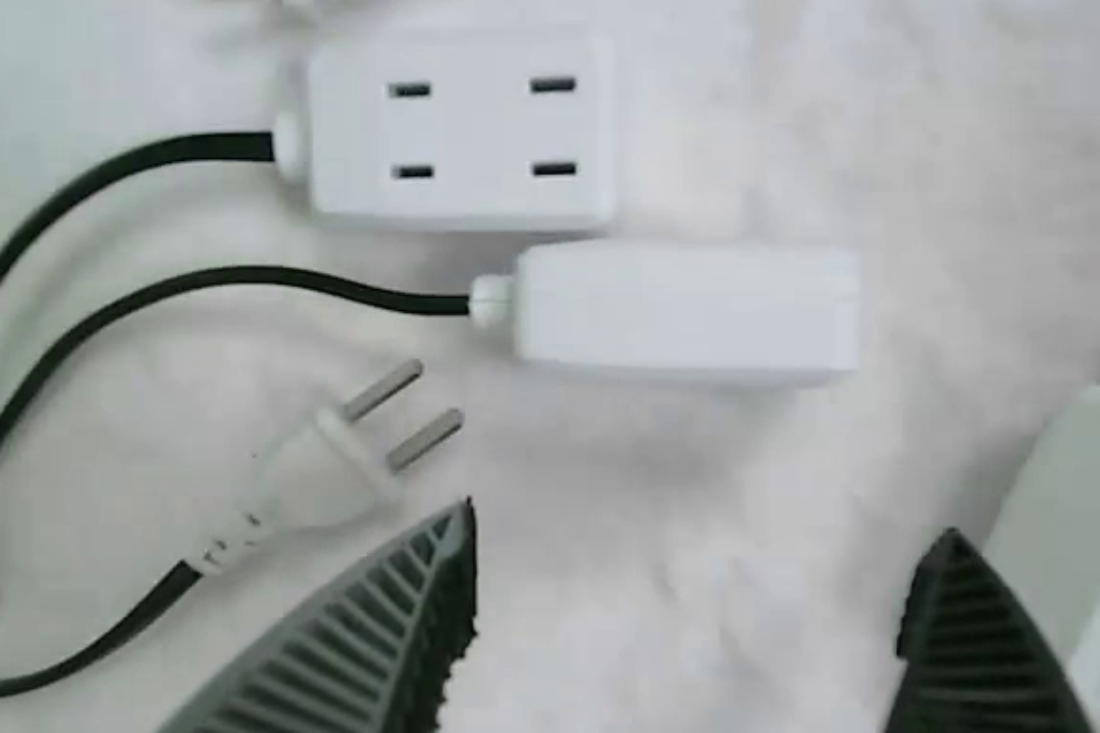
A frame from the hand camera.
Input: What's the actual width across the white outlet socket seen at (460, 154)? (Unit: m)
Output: 0.027 m
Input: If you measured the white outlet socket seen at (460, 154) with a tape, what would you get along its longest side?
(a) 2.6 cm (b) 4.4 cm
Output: (b) 4.4 cm
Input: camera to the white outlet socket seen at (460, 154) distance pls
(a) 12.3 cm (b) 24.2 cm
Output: (a) 12.3 cm
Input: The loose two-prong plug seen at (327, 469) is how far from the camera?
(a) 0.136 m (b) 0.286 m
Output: (a) 0.136 m
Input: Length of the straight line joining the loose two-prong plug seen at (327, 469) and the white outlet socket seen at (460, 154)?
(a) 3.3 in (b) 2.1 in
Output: (b) 2.1 in
